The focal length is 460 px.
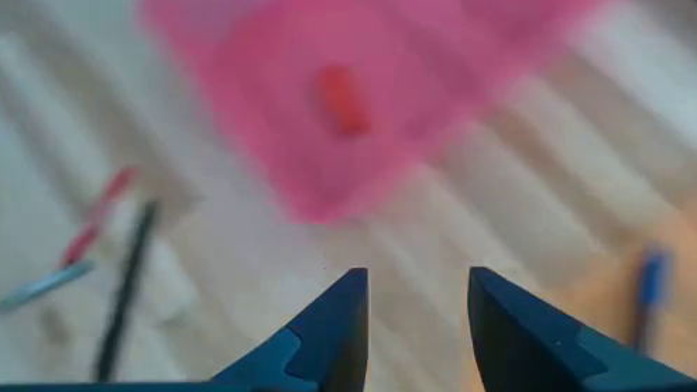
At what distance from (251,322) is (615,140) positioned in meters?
0.264

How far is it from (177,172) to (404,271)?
0.602ft

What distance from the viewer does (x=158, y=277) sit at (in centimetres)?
34.1

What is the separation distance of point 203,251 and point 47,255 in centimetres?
13.6

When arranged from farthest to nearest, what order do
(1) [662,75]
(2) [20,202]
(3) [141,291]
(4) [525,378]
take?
(2) [20,202], (3) [141,291], (1) [662,75], (4) [525,378]

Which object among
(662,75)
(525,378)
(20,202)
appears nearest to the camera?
(525,378)

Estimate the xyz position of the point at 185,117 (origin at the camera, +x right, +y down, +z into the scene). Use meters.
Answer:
(-0.121, -0.058, 0.352)

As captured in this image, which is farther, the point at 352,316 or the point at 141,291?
the point at 141,291

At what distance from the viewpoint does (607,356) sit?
2.46 inches

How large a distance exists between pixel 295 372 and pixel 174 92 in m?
0.338

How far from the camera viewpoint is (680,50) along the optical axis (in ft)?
0.862

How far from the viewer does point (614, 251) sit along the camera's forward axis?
0.854 feet

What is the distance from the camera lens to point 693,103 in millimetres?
257

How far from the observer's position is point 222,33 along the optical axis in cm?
34.9

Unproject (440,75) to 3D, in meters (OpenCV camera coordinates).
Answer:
(0.062, -0.080, 0.303)

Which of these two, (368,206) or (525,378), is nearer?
(525,378)

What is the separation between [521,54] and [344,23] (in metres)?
0.123

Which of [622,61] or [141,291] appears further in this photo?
[141,291]

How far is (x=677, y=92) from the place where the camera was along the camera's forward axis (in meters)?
0.261

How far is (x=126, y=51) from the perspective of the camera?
0.374 metres

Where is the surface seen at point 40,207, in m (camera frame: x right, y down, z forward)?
(-0.243, 0.010, 0.377)

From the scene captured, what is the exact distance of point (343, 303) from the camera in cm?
8.4

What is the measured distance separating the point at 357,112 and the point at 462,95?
71 millimetres
